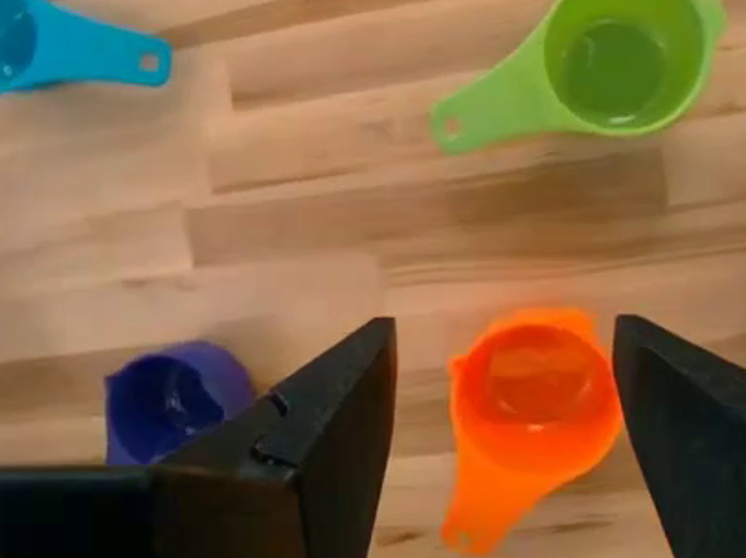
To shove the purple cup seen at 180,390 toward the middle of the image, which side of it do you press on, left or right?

Left

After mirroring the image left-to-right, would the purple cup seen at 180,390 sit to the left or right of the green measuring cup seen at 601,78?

Right

